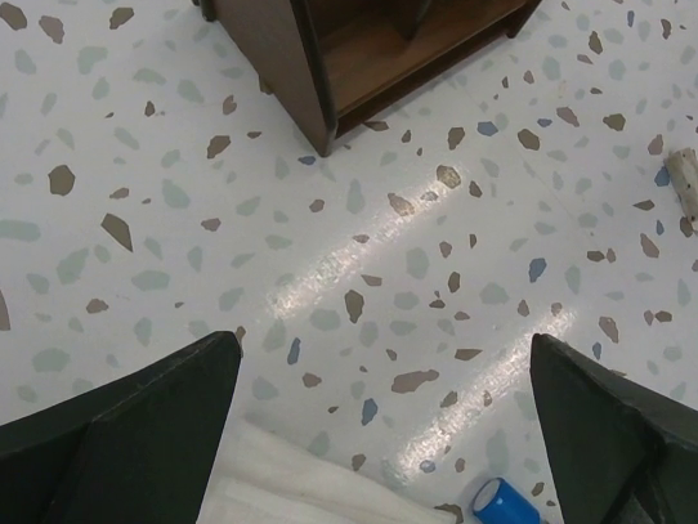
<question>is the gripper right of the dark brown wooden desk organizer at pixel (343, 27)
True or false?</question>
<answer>True.</answer>
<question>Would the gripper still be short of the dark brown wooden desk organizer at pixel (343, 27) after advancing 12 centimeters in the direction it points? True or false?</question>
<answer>True.</answer>
